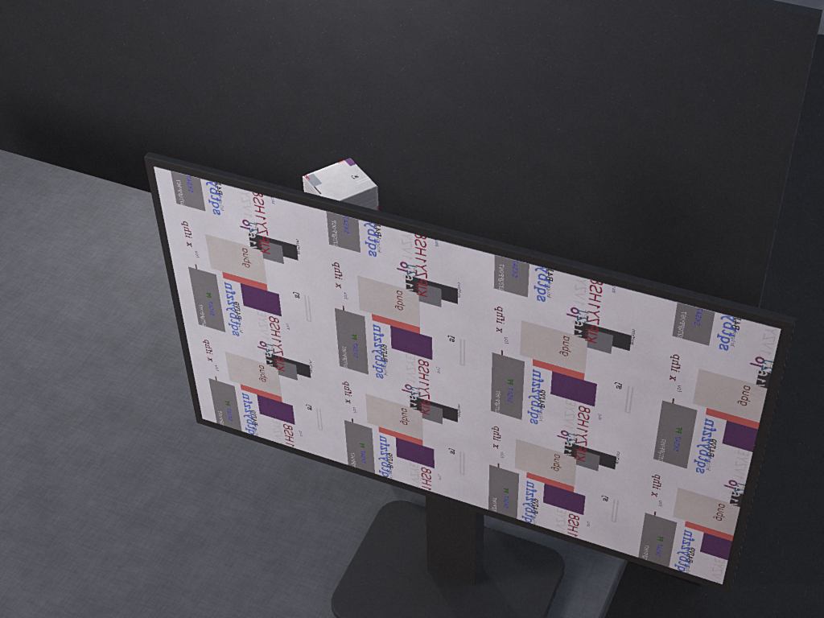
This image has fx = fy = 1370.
Would you say the monitor at (470, 391) sits under 0.5 m away from the camera? no
In this image, which is closer: pixel (24, 396) or pixel (449, 15)? pixel (24, 396)
Range to pixel (579, 510)? A rough figure will do. 1.3 m
Give me the range from the camera to pixel (419, 530). A rough figure will do. 1.5 m
How far from the camera would you say pixel (461, 536) is? A rough figure will do. 1.4 m
